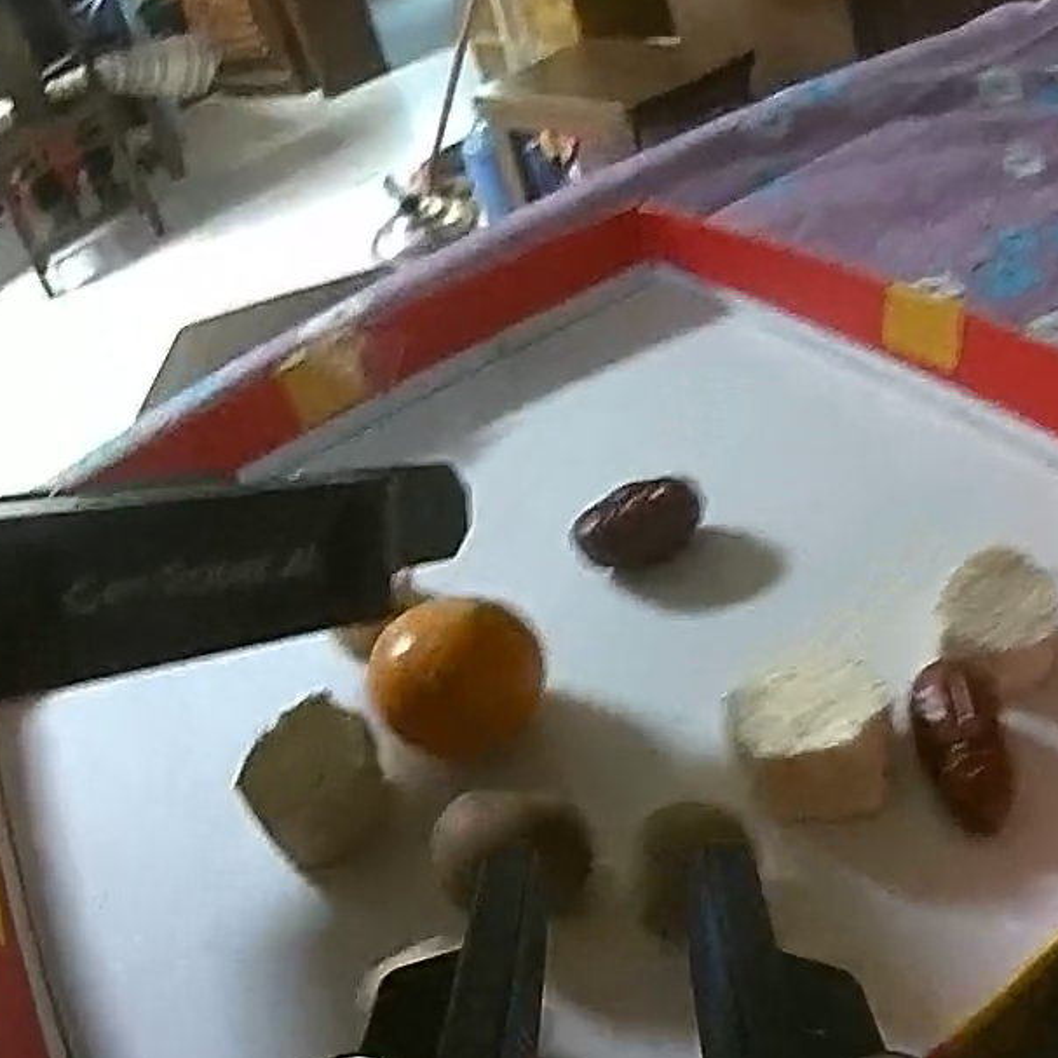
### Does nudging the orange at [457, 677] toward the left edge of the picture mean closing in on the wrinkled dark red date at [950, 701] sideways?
no

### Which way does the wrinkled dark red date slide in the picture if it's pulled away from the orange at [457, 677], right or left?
right

